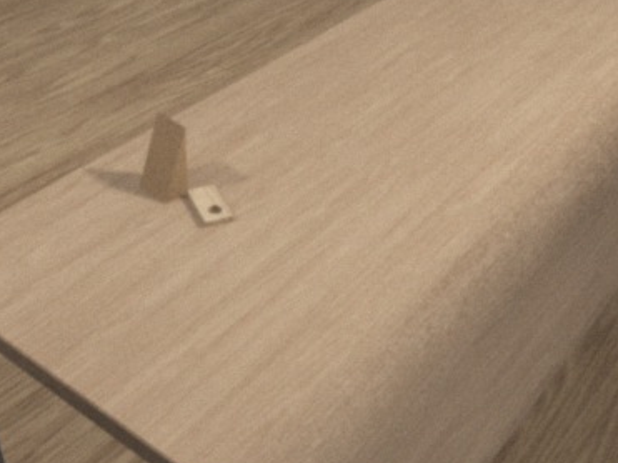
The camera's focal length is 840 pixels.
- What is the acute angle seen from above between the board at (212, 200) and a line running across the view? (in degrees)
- approx. 65 degrees
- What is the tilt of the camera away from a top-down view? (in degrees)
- approx. 51 degrees
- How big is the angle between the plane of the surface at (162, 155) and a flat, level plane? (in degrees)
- approx. 69 degrees
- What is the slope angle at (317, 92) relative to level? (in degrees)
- approx. 0 degrees
